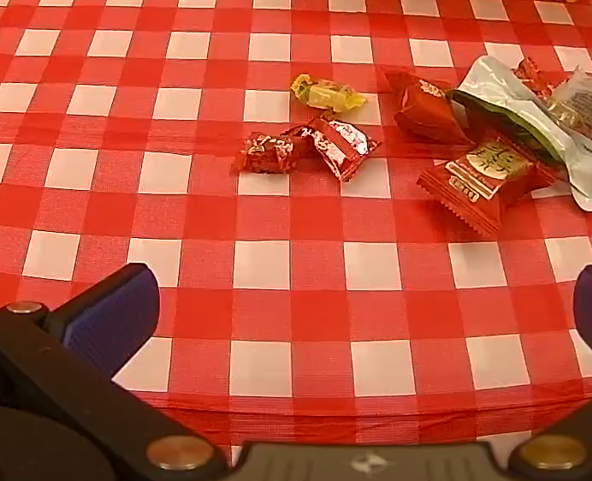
the spot at (306, 394) z distance from camera (metres)	0.287
nearest pick (the spot at (122, 56), the spot at (232, 311))	spot at (232, 311)
depth at the spot at (357, 331) (metres)	0.304
sensor-to-spot at (290, 264) distance (metres)	0.324
